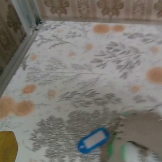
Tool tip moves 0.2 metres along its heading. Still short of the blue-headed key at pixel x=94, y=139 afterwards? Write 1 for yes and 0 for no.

0

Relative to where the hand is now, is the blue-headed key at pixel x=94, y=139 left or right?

left

